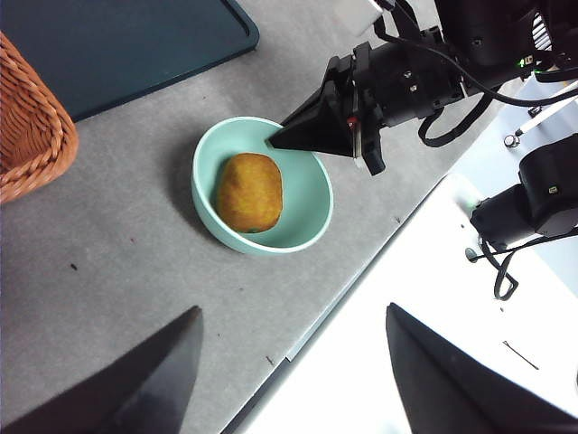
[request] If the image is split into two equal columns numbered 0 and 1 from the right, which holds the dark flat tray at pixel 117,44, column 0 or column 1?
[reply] column 1
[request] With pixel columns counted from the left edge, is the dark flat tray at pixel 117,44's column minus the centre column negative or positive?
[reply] negative
